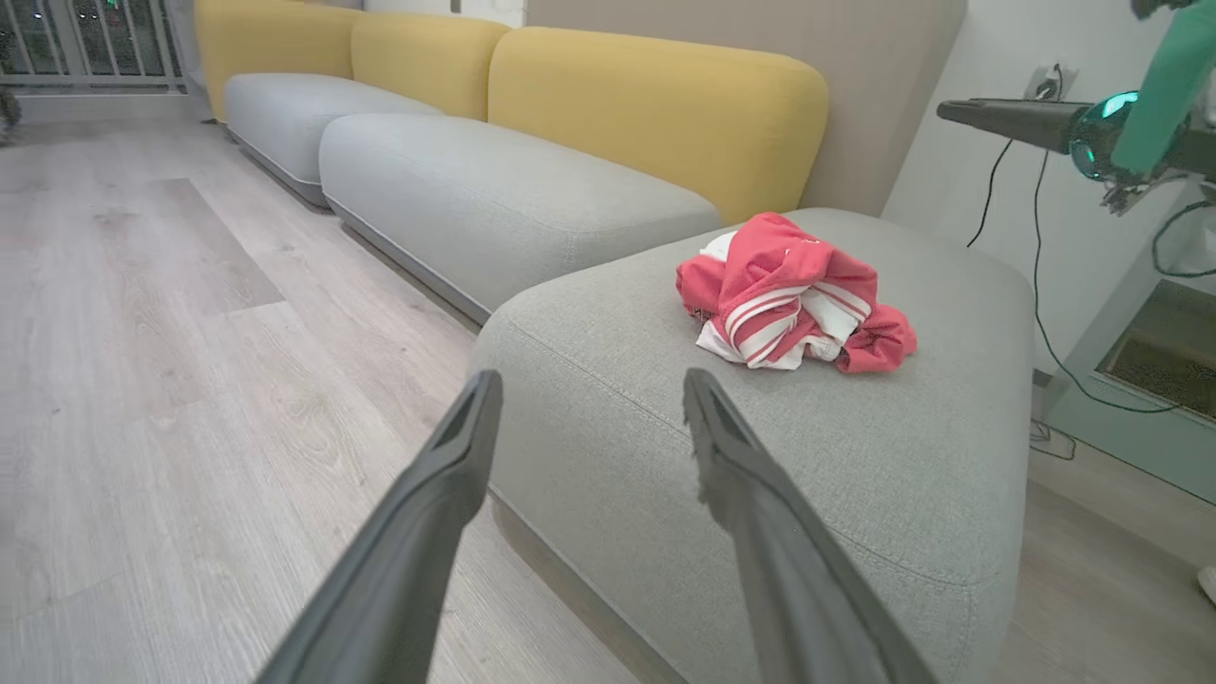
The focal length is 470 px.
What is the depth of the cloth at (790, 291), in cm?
44.4
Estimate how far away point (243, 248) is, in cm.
128.0
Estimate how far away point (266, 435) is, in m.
0.736
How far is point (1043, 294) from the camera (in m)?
1.184
